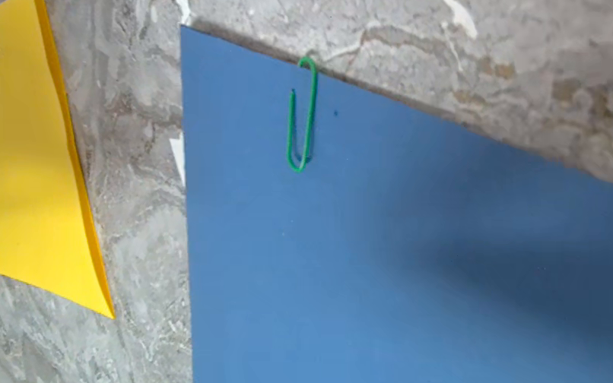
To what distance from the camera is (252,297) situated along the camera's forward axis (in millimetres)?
181

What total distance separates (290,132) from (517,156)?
0.228 ft

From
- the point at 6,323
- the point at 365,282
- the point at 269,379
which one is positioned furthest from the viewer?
the point at 6,323

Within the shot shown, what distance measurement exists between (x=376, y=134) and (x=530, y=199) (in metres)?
0.041

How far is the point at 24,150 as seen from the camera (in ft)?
1.049

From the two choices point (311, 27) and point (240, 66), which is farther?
point (240, 66)

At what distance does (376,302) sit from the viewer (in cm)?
13.4

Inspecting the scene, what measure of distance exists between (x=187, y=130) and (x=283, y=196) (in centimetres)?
5.1

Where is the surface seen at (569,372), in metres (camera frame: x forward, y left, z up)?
(0.094, -0.052, -0.034)

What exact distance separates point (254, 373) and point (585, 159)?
0.465 feet

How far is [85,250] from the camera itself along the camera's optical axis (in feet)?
0.936

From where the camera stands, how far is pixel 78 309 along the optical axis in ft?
1.059

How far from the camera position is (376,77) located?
117mm

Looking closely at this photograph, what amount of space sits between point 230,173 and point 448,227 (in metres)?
0.084

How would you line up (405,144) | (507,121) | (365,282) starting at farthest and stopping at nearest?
(365,282) → (405,144) → (507,121)

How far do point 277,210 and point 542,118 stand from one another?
0.090 meters

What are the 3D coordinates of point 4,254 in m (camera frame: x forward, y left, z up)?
(0.401, 0.188, -0.036)

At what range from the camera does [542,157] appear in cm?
8.9

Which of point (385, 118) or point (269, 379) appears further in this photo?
point (269, 379)

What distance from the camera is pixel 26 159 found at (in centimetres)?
32.0

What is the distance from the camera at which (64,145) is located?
0.273m

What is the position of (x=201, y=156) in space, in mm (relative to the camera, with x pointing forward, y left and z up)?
(185, 32, 12)

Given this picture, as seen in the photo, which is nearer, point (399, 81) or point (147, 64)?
point (399, 81)
